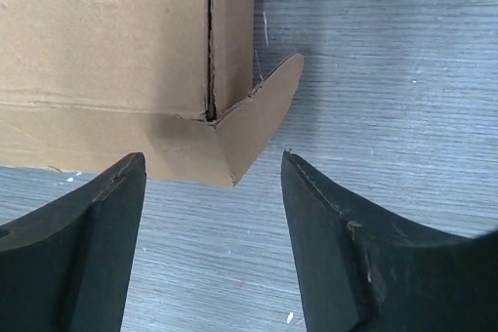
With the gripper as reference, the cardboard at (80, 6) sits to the left.
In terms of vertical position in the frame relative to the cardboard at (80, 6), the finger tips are further down.
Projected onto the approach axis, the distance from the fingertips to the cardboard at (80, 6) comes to 4.1 centimeters.
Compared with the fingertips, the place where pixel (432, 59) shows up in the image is higher.
